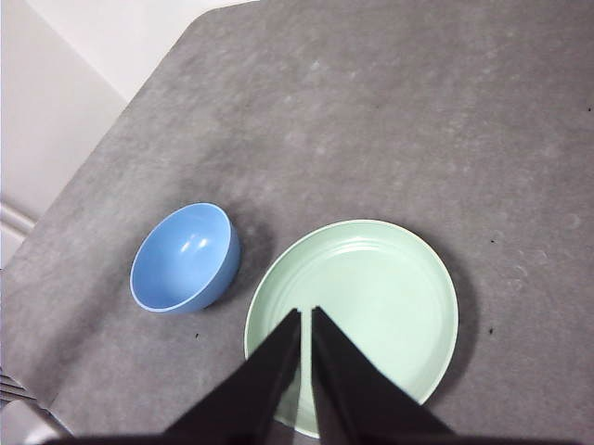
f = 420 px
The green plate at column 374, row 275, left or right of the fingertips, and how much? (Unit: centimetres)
6.8cm to the right
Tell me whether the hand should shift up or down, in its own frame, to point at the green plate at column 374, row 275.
down
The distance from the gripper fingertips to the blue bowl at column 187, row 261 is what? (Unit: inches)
~16.8in
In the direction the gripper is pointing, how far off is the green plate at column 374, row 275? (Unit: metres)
~0.255m
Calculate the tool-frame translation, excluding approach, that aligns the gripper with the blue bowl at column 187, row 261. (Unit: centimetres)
14.7cm to the left, 16.5cm down
